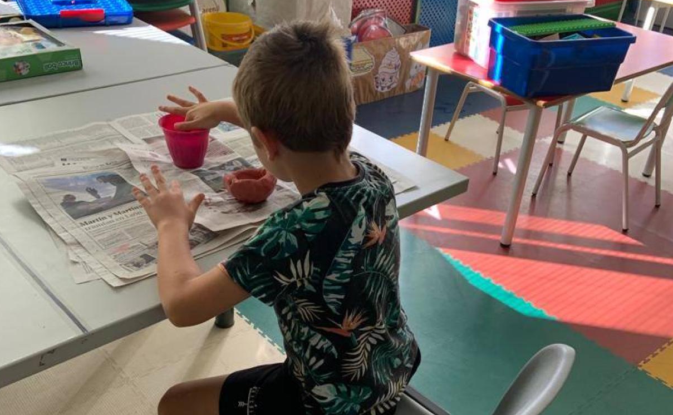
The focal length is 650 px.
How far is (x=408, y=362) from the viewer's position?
110cm

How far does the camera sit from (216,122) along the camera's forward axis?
1314mm

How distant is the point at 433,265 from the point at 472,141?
1.17 m

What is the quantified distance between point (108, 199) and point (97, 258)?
17 cm

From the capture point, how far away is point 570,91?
7.42 ft

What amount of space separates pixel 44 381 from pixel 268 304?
119 cm

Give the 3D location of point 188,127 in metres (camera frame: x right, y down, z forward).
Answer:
(-0.28, -0.15, 1.21)

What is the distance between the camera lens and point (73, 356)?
0.82 metres

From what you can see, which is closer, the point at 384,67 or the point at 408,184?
the point at 408,184

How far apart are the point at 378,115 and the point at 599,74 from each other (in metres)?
1.50

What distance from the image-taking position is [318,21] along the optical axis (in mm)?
972

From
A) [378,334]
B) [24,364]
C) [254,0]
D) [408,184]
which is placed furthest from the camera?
[254,0]

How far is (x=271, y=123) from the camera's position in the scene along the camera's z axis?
2.93 feet

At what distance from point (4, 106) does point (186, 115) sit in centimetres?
46

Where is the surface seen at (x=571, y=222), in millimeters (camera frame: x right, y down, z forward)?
(1004, 63, 2770)

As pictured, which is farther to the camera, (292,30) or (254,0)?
(254,0)

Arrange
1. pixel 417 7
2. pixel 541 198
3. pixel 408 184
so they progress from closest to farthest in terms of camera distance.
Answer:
pixel 408 184, pixel 541 198, pixel 417 7

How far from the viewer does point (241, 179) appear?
3.67ft

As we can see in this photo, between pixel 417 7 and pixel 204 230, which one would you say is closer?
pixel 204 230

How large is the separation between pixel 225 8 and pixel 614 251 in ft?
7.87

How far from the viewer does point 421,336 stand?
2066mm

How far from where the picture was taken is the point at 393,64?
3.76 m

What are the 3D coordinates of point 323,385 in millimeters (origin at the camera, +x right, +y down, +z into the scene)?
(-20, 281, 1023)
